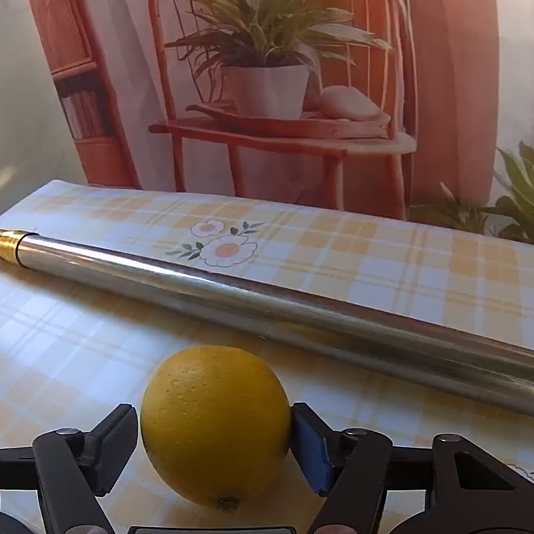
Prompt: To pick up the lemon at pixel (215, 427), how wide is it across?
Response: 4.5 centimeters

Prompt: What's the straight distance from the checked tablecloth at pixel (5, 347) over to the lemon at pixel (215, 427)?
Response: 20.4 centimeters

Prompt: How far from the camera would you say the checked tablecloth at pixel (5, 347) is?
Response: 26.4 centimeters

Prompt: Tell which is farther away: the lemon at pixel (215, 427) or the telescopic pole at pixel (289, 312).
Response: The telescopic pole

